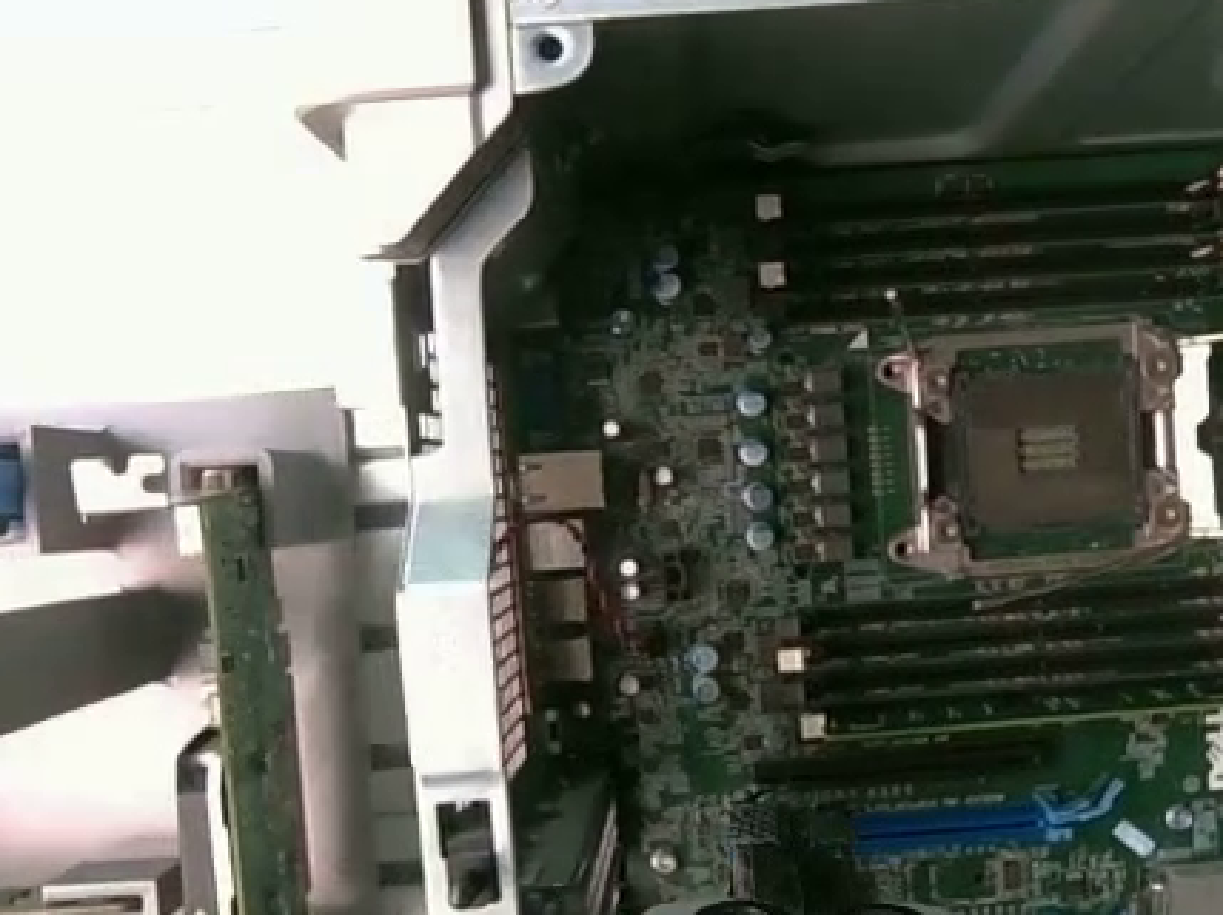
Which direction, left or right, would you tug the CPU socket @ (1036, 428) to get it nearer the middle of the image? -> Left
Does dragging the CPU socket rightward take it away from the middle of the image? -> Yes
